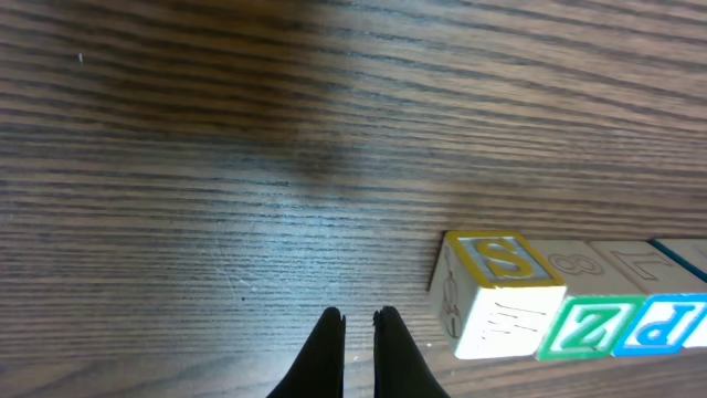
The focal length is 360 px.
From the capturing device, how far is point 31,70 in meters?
0.09

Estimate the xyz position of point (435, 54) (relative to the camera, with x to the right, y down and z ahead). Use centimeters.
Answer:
(2.2, -3.9, 9.7)

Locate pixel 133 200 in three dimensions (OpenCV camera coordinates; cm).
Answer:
(-6.5, 0.0, 10.4)

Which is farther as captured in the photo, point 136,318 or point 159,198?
point 136,318

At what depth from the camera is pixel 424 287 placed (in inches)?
5.49

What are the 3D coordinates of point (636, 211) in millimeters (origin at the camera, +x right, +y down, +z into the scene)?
(108, 4, 136)

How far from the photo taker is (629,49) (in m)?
0.10

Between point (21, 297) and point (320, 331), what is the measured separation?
0.11 m

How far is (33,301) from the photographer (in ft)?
0.38

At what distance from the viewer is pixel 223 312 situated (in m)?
0.13

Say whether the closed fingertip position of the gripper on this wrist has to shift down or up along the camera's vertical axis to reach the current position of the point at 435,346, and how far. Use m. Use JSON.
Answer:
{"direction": "down", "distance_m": 0.031}

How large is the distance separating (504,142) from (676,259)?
0.289 ft

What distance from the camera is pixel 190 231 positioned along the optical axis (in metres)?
0.11

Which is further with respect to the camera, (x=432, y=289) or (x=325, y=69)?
(x=432, y=289)

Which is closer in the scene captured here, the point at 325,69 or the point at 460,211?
the point at 325,69

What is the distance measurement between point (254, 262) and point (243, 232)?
0.01 metres

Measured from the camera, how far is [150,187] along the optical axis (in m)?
0.10

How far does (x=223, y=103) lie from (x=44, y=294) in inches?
3.50

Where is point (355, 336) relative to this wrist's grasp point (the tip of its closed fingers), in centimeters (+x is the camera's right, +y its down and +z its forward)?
(0.1, 2.2, 5.2)

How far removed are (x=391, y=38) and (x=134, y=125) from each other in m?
0.07

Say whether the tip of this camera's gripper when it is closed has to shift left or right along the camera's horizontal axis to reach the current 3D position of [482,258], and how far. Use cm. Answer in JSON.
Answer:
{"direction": "right", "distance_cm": 4.2}

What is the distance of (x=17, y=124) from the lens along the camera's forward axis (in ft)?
0.29

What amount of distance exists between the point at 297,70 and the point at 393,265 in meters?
0.07

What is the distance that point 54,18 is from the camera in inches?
3.17

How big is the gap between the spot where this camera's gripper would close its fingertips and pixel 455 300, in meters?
0.04
